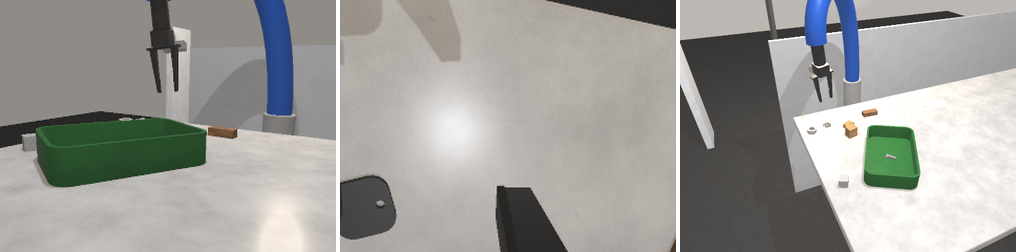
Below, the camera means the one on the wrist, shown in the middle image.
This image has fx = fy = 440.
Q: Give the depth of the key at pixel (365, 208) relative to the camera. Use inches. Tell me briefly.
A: The distance from the camera to the key at pixel (365, 208) is 7.6 in.
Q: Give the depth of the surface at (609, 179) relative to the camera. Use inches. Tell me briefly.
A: The distance from the camera to the surface at (609, 179) is 8.6 in.
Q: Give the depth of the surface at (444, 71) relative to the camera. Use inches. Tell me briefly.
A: The distance from the camera to the surface at (444, 71) is 7.4 in.
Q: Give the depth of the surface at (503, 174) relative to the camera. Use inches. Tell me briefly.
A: The distance from the camera to the surface at (503, 174) is 8.1 in.
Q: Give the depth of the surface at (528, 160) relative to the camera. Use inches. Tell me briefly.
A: The distance from the camera to the surface at (528, 160) is 8.1 in.
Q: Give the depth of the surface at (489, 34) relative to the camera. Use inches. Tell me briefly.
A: The distance from the camera to the surface at (489, 34) is 7.3 in.
